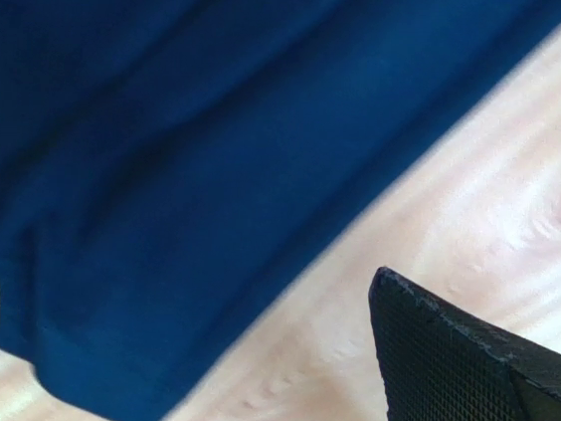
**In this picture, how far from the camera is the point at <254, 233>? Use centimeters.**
24.0

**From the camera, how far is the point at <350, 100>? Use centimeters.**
22.6

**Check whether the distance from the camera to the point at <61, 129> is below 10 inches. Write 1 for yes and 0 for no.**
1

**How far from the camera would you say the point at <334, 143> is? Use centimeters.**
23.3

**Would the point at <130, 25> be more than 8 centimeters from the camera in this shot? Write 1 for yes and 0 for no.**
1

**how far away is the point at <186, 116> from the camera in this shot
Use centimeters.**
21.1

